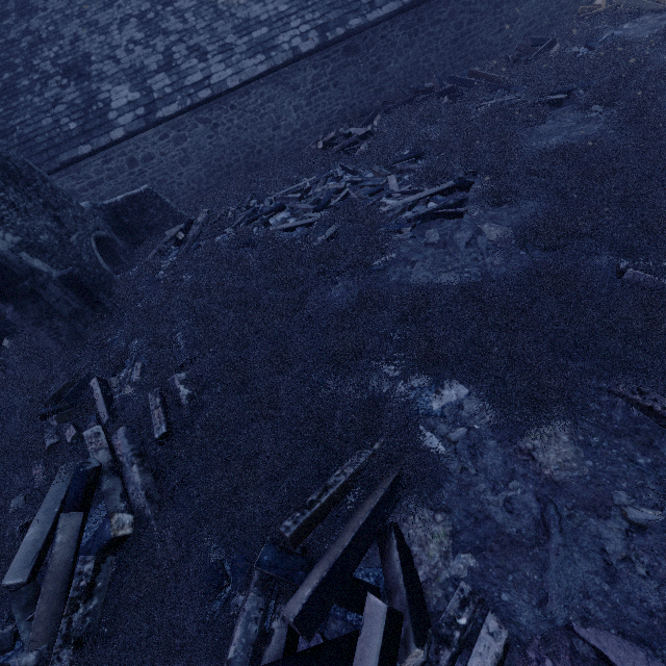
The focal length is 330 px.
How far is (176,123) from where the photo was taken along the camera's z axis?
11.0m

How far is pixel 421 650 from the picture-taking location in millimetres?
2168

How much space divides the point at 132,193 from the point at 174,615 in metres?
10.5

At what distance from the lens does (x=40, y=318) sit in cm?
639

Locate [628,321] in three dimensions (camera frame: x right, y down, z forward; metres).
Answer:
(2.97, -0.12, 3.36)

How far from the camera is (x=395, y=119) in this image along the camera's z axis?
10969 mm

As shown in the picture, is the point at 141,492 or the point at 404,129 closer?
the point at 141,492

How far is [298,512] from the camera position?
9.34ft

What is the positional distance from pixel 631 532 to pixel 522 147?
7.03 meters

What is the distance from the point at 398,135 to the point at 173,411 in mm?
10044

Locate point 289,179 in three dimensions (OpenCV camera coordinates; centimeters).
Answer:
(-137, -486, 1055)

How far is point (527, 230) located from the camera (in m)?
4.88

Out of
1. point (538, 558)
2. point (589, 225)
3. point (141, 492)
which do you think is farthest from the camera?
point (589, 225)

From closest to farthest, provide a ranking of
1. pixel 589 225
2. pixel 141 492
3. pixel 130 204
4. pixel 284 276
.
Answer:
1. pixel 141 492
2. pixel 589 225
3. pixel 284 276
4. pixel 130 204

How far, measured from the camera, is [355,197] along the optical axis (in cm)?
807

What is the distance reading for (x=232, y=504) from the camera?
3178 mm

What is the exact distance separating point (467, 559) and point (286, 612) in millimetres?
1433

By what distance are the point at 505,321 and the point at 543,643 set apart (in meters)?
2.81

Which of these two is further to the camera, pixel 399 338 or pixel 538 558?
pixel 399 338

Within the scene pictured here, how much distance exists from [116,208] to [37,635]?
999 cm

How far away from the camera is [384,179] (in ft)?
27.1

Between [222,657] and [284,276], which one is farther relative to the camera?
[284,276]

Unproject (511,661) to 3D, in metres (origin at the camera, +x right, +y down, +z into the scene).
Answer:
(1.18, 2.17, 2.20)
